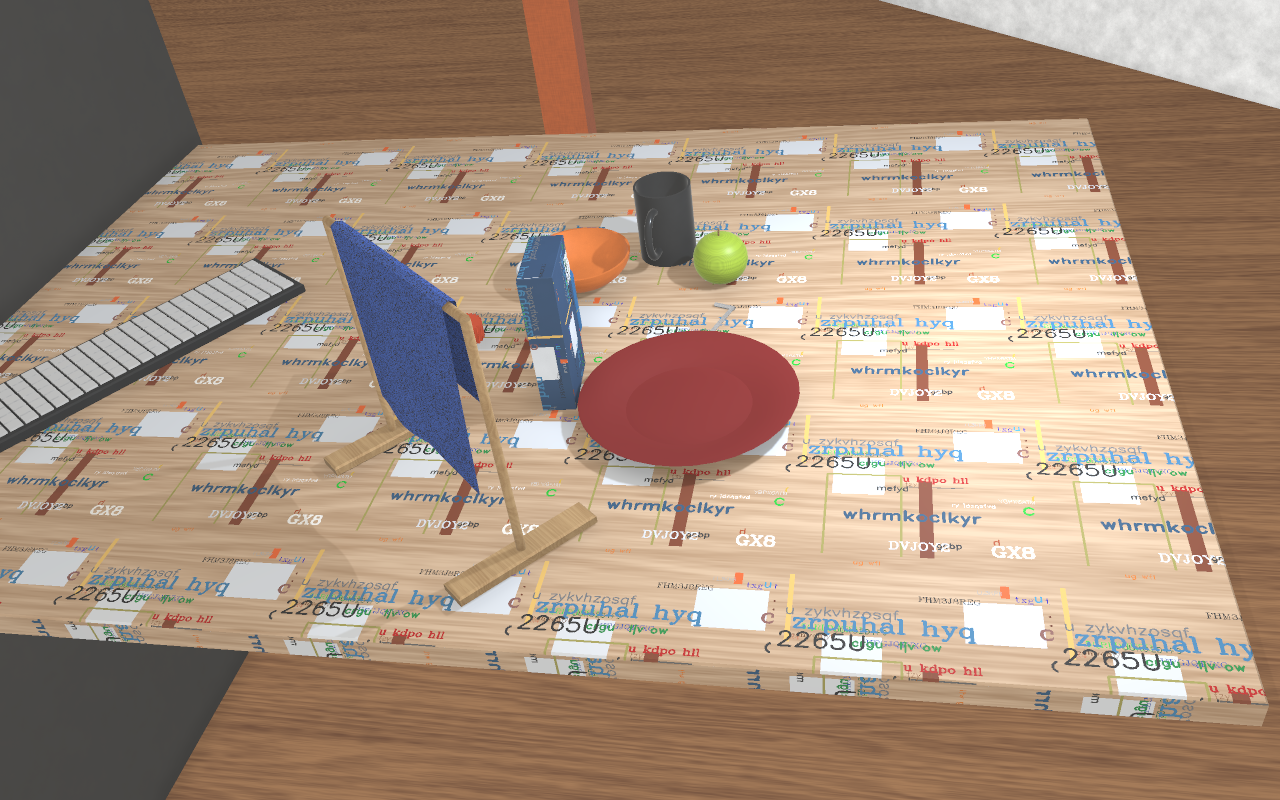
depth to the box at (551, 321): 1.2 m
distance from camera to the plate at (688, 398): 1.3 m
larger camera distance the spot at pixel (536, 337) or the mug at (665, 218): The mug at (665, 218)
